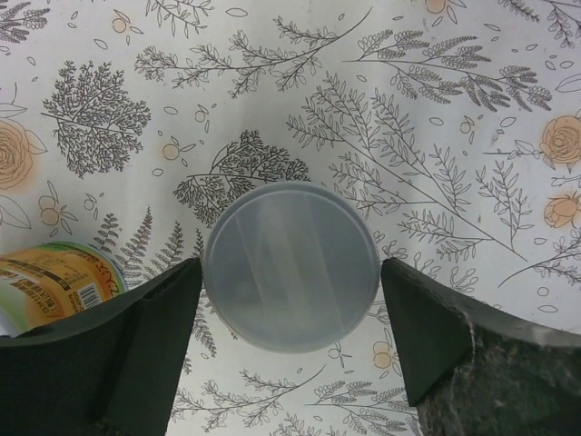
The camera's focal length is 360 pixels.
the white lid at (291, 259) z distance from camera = 0.13 m
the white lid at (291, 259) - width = 0.07 m
